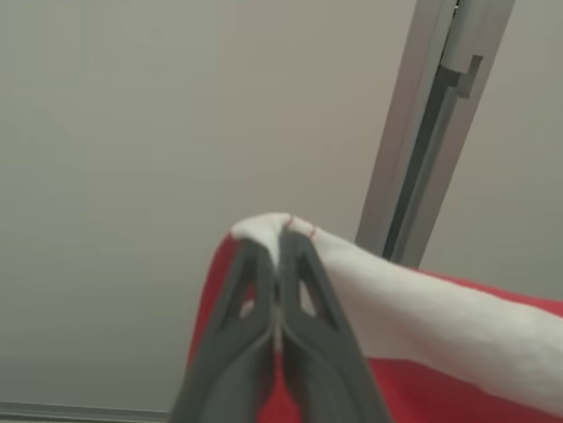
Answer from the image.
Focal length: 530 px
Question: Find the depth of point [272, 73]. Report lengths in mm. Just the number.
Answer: 399

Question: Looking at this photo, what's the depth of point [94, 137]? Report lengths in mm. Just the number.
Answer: 412

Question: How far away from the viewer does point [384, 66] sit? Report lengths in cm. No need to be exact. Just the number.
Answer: 41

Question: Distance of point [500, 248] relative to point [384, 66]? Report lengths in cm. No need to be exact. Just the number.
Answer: 22

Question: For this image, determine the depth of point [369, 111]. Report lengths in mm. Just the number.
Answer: 426

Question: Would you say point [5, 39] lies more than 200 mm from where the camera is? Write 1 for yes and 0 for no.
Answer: 1

